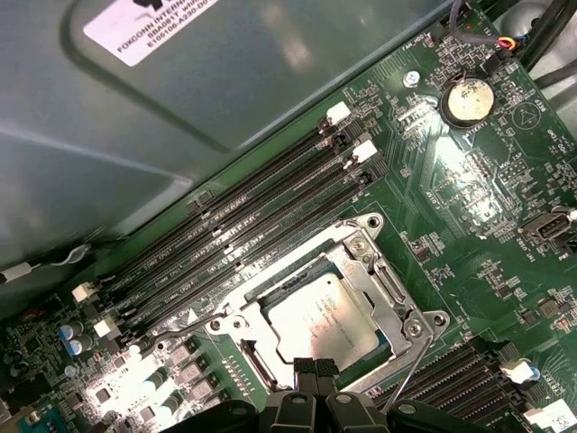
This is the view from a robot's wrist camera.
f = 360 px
### how far away is the spot at pixel (x=96, y=343) from the camera in this shot
Measure in cm. No need to be exact.
The depth is 19 cm.

### is the spot at pixel (x=147, y=179) more distant from the lens than the spot at pixel (x=291, y=176)
(Y/N)
N.

### I want the one farther from the camera, the spot at pixel (x=236, y=95) or the spot at pixel (x=258, y=417).
The spot at pixel (x=236, y=95) is more distant.

### How far is the spot at pixel (x=436, y=132) from me, looking through this camera? Measure in cm. No need to be exact.
About 17 cm.

### How far apart are the spot at pixel (x=236, y=95) and the spot at pixel (x=291, y=176) in real space, point to point? Measure in cm. No need to be exact.
Around 6 cm.

### What's the distance to the spot at pixel (x=317, y=305) from the camera position? Measure in cm. No need to be exact.
The depth is 17 cm.

